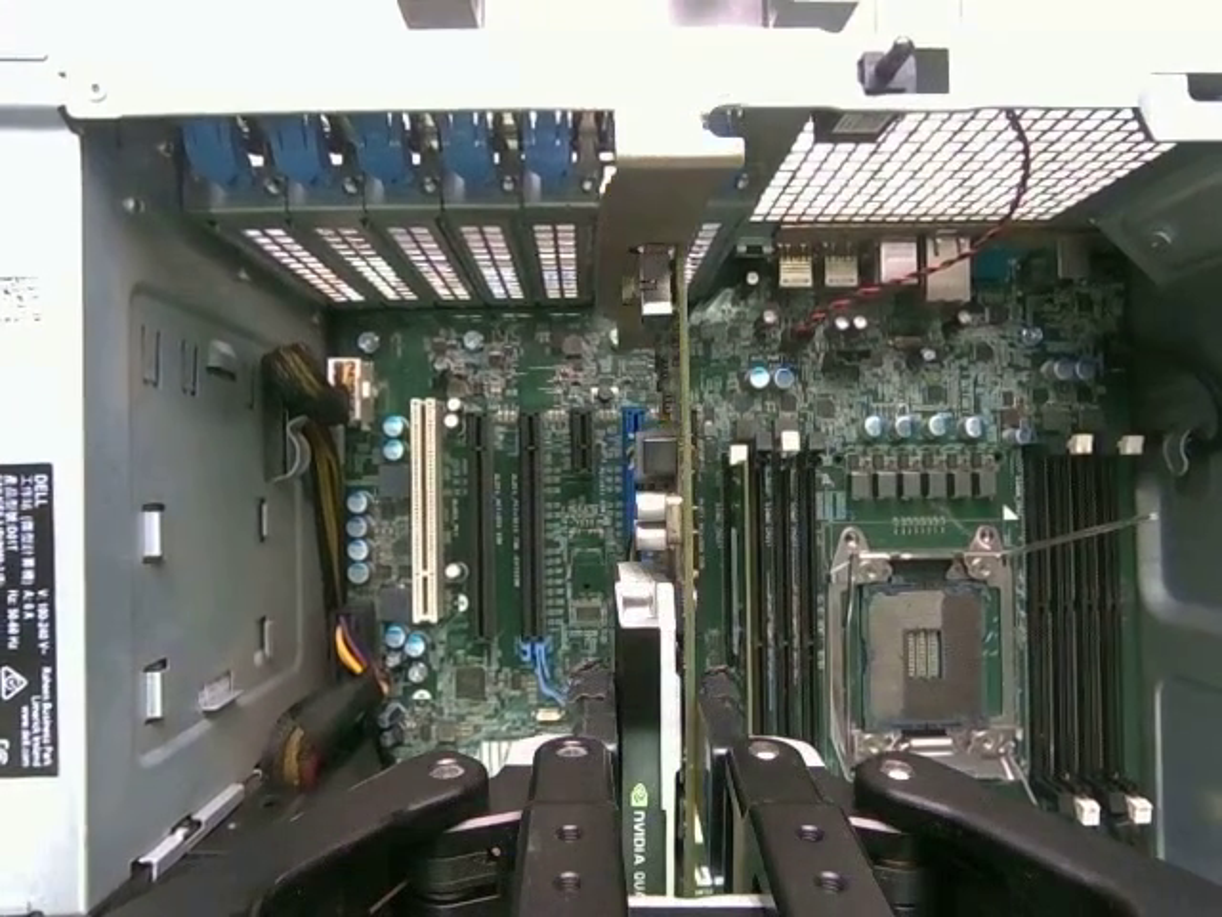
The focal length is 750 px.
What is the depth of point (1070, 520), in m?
0.304
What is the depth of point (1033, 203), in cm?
25.1
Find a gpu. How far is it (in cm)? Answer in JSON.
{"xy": [650, 631], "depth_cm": 13.3}
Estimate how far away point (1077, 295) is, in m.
0.308
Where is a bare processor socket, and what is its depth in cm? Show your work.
Location: (923, 650)
Edges: (825, 652), (1018, 652)
Apparent size = 1018 - 825 = 193 px
Actual size ≈ 7.9 cm
Distance from the camera = focal length × actual size / apparent size = 750 × 7.9 / 193 = 30.7 cm
